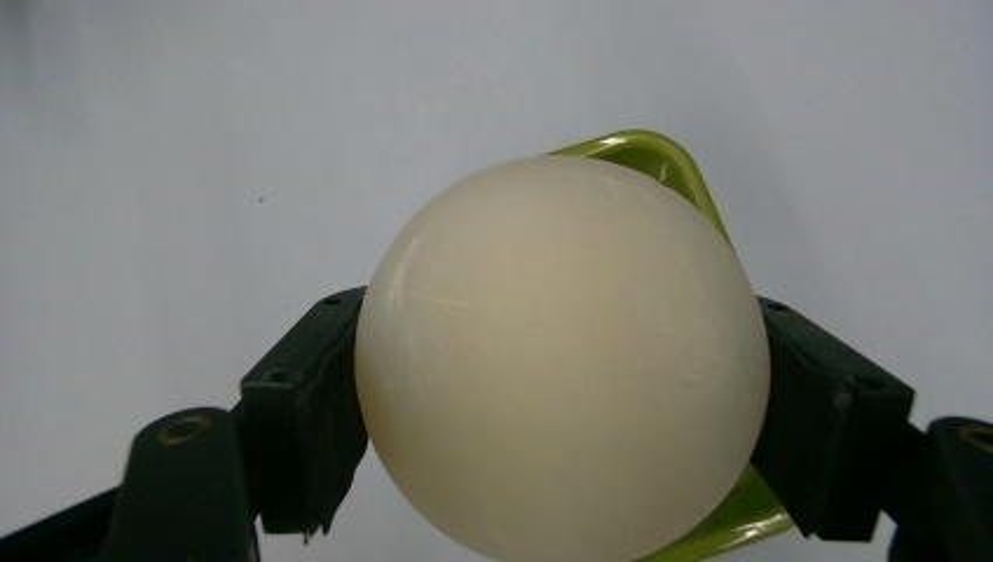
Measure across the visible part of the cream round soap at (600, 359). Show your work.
Physical size ≈ 6.3 cm
Edge pixels: (357, 359), (766, 359)
Size in pixels = 766 - 357 = 409 px
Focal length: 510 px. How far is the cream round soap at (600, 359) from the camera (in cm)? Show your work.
Depth = focal length × physical size / size in pixels = 510 × 6.3 / 409 = 7.9 cm
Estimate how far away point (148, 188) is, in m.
0.209
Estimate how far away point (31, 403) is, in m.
0.190
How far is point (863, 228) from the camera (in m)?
0.194
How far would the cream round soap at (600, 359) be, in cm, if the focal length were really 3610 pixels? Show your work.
Depth = focal length × physical size / size in pixels = 3610 × 6.3 / 409 = 55.6 cm
